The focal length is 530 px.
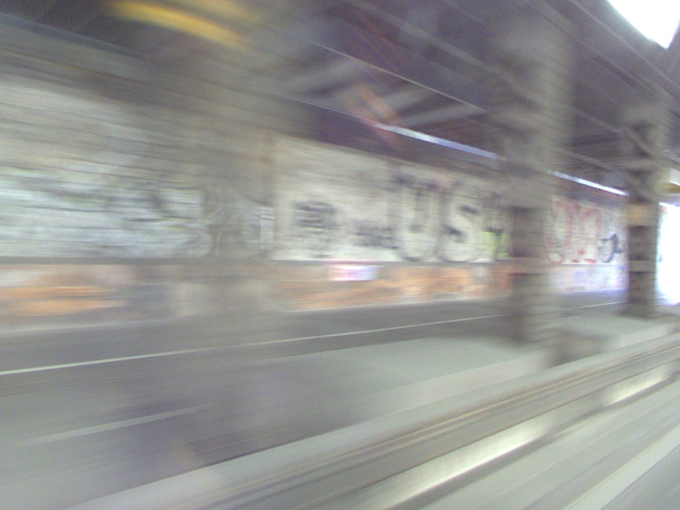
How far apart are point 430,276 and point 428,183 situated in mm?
2384

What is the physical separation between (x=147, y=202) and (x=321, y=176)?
4.21 m

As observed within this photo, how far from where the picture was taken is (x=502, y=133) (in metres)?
5.24

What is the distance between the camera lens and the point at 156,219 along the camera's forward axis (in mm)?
8857

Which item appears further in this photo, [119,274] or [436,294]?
[436,294]

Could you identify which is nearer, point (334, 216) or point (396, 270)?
point (334, 216)

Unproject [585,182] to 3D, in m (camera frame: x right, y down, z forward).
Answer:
(9.62, -2.75, 22.53)

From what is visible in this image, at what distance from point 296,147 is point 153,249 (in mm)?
3865

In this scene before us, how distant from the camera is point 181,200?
30.3 feet

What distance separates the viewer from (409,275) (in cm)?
1400

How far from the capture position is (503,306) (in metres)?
5.22

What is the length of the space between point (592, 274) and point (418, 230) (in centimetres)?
1188

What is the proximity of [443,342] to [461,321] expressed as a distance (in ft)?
8.38

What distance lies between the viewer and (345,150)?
1226cm

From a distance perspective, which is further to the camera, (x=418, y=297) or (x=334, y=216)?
(x=418, y=297)

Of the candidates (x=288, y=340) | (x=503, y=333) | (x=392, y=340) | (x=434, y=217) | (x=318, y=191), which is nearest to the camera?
(x=503, y=333)

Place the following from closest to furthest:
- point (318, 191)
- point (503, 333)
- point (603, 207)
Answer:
1. point (503, 333)
2. point (318, 191)
3. point (603, 207)

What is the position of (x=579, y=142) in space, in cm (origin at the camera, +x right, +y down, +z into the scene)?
(680, -310, 1630)

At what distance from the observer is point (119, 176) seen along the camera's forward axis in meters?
8.35

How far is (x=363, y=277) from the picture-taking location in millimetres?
12694

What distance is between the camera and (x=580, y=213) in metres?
22.4

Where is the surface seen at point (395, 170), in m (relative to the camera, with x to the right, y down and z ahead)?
(1.35, -2.03, 13.63)

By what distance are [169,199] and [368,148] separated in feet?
18.1
